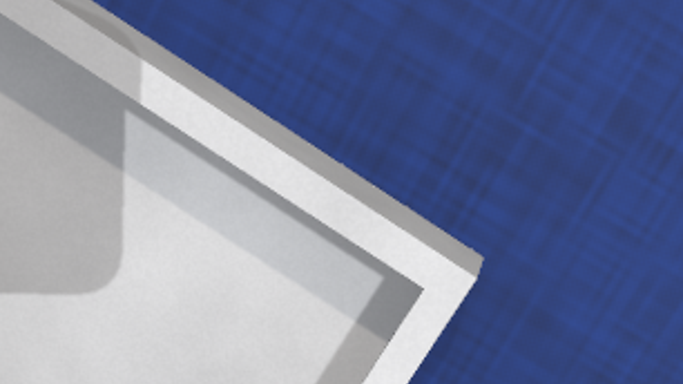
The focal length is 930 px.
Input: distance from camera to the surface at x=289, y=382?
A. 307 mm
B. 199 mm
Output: B.
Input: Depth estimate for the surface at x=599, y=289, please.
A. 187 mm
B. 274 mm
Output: A.
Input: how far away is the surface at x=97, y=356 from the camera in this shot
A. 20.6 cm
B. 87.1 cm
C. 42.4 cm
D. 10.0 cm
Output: A.
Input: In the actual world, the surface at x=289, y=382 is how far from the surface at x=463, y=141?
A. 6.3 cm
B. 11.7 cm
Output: A.
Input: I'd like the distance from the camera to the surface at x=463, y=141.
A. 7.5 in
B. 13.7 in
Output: A.
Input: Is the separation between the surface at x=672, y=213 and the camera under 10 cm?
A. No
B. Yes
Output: A.
